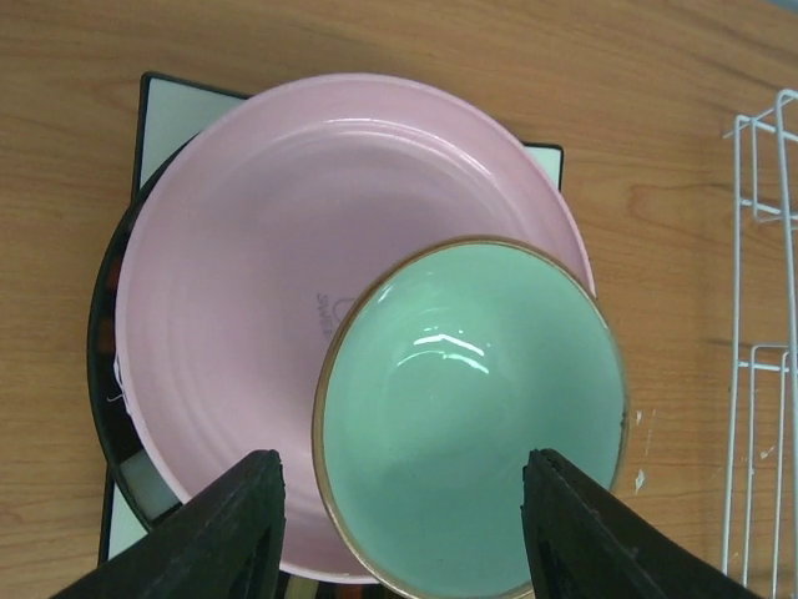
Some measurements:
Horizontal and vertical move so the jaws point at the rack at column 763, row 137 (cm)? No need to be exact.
29 centimeters right and 3 centimeters up
